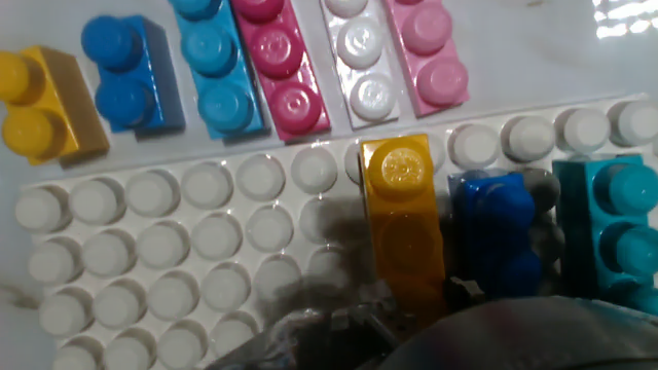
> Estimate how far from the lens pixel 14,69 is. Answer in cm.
19.9 cm.
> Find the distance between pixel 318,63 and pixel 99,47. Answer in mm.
98 mm.
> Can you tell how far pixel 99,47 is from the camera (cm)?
20.6 cm.
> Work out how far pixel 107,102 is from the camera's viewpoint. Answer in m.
0.207 m.
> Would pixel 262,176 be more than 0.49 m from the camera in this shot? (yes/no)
No.
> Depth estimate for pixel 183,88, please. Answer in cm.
23.3 cm.
